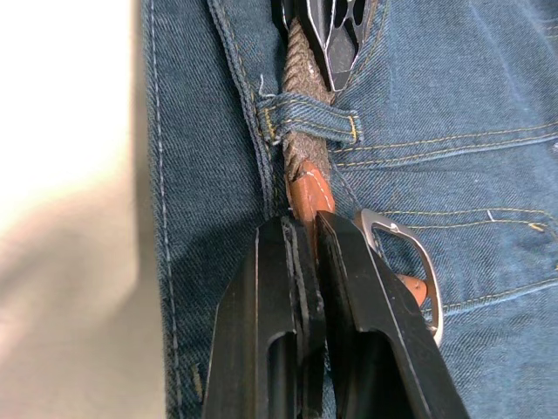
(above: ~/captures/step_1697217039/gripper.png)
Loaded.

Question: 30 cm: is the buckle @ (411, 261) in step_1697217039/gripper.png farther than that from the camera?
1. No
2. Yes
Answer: 1. No

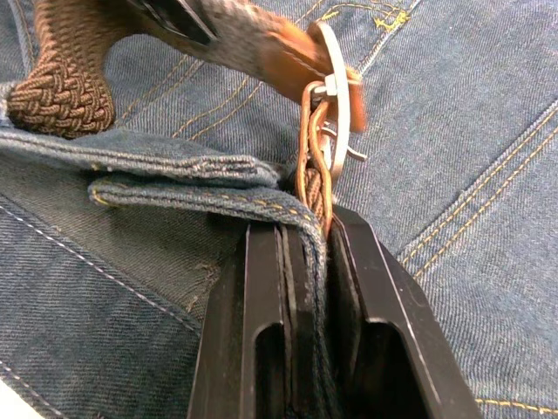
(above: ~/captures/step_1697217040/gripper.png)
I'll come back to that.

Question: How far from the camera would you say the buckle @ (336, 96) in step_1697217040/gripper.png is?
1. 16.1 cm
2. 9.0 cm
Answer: 2. 9.0 cm

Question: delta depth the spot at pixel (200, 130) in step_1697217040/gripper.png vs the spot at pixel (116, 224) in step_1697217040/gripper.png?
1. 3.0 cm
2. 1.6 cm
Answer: 1. 3.0 cm

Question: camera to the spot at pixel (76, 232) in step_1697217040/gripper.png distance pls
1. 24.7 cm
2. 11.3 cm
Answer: 2. 11.3 cm

